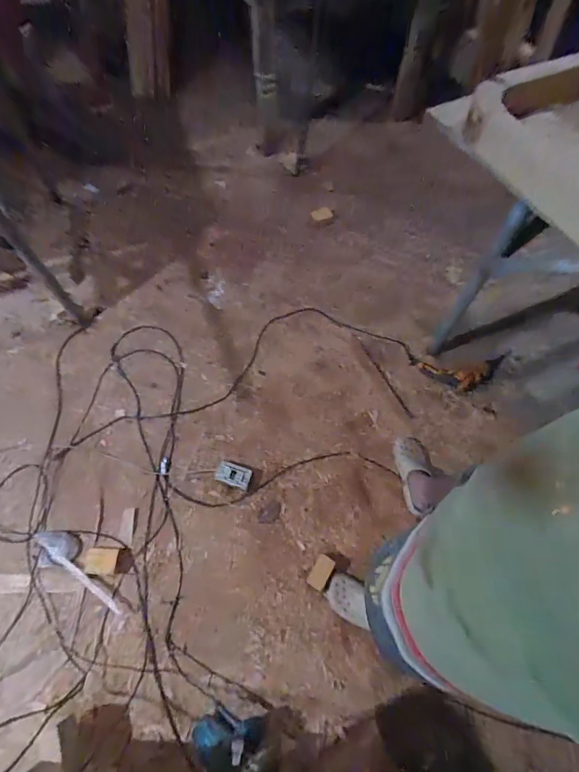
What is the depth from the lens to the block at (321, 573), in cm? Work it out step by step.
Opposite edges: (330, 557), (313, 588)
Real size parallel to the image plane ≈ 11.6 cm
Size in pixels = √((330 - 313)² + (588 - 557)²) = 35 px
Focal length ≈ 380 px
Depth = focal length × real size / size in pixels = 380 × 11.6 / 35 = 125.9 cm
